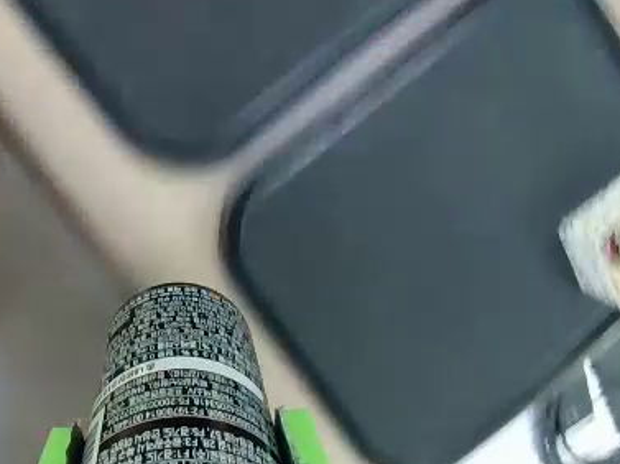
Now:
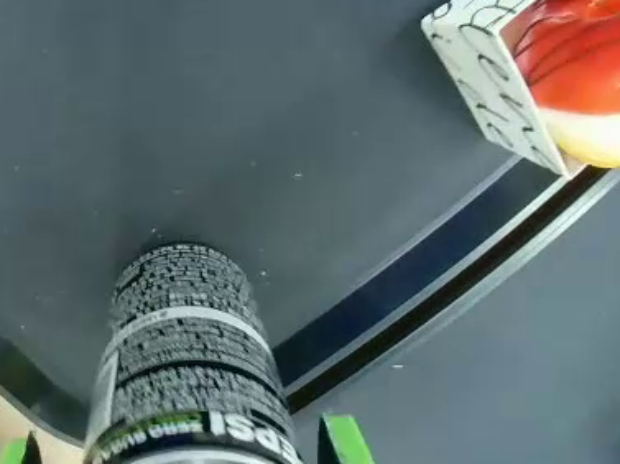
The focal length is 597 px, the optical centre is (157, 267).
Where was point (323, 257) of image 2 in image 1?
[295, 50]
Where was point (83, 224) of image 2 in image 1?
[162, 27]
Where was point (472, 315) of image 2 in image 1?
[397, 97]
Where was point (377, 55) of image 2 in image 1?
out of view
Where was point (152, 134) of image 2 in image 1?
out of view
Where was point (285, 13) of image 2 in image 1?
out of view
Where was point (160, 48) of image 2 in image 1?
out of view
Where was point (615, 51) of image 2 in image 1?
out of view
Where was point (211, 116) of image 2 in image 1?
out of view
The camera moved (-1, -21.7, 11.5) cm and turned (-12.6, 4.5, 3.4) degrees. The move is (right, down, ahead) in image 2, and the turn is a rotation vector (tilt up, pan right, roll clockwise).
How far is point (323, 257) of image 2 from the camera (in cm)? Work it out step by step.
Match in image 1: (295, 50)
Lens distortion: too large to triangulate
Estimated depth ≈ 21.3 cm
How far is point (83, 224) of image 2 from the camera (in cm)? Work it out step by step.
Match in image 1: (162, 27)
Lens distortion: too large to triangulate
Estimated depth ≈ 21.0 cm
